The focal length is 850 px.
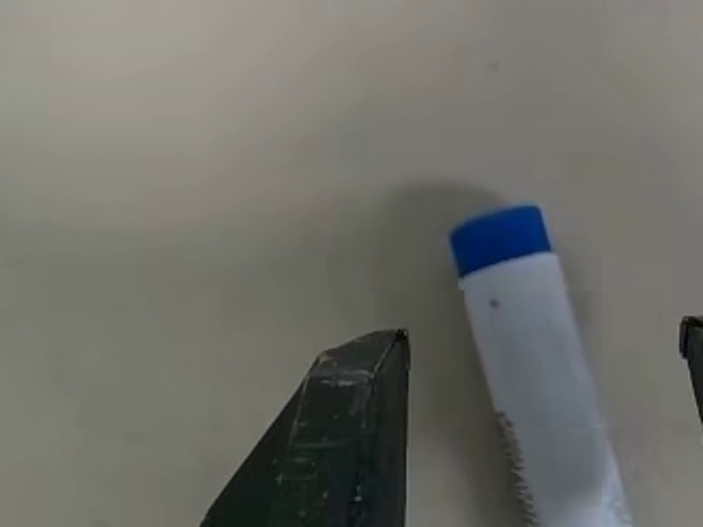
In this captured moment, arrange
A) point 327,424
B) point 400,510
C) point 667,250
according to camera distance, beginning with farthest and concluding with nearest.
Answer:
point 667,250, point 400,510, point 327,424

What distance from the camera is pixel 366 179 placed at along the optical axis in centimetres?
13.3

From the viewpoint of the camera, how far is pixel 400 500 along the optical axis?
0.098 metres

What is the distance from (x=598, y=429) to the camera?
0.115 m

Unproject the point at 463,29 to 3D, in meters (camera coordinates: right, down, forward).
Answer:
(0.018, -0.038, 0.135)

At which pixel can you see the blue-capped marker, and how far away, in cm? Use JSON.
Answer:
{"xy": [566, 474], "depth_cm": 11.2}

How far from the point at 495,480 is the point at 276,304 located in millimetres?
42

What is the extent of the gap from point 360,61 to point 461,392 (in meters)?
0.055

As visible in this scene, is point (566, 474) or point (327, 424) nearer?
point (327, 424)

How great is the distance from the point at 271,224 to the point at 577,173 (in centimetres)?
4.8

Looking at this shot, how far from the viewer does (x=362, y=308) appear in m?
0.130

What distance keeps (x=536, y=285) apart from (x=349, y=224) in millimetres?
32

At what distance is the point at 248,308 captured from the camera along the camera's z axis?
5.16 inches

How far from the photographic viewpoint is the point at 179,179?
13.6 cm

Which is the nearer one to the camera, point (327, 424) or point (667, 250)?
point (327, 424)

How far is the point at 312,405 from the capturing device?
8.0 centimetres

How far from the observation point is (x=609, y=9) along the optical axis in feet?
0.434

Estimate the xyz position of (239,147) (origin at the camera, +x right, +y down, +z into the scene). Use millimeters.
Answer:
(-17, -18, 135)
